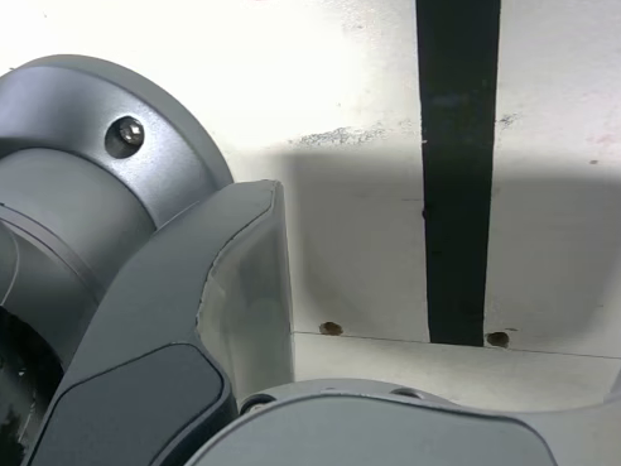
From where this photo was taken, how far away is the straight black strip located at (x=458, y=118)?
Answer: ~142mm
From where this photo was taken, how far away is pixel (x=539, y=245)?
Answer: ~163mm
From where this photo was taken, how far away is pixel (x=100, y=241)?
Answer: ~138mm
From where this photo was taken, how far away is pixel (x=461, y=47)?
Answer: ~131mm
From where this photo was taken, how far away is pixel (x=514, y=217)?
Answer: ~158mm
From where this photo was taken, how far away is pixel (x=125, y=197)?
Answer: ~153mm
